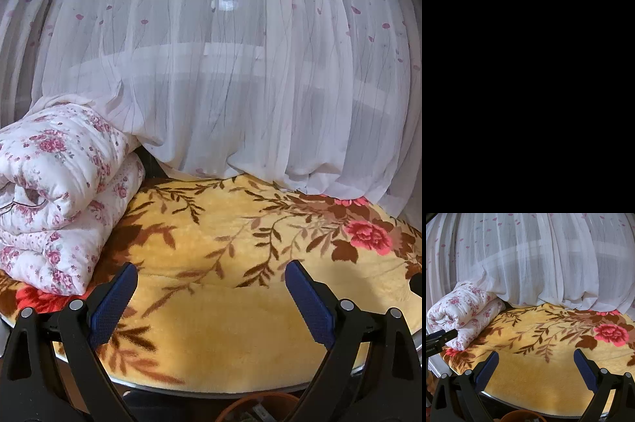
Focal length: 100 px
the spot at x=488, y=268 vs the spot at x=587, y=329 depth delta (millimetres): 188
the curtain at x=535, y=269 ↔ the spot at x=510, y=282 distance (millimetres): 196
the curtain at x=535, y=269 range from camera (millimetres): 601
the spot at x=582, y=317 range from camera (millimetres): 535
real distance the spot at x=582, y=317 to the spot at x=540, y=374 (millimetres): 431
